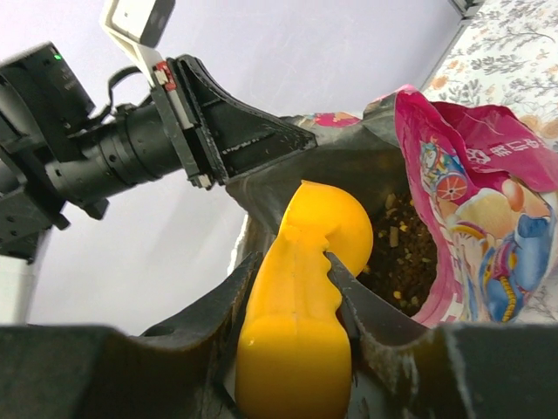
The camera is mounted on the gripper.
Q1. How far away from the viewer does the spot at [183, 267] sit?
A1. Approx. 78.8 centimeters.

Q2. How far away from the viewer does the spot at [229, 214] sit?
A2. Approx. 77.7 centimeters.

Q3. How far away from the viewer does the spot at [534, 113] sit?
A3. Approx. 49.2 centimeters.

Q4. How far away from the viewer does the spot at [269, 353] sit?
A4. Approx. 7.4 centimeters.

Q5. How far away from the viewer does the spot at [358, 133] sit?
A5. Approx. 30.9 centimeters.

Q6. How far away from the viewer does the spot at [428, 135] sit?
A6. Approx. 23.5 centimeters.

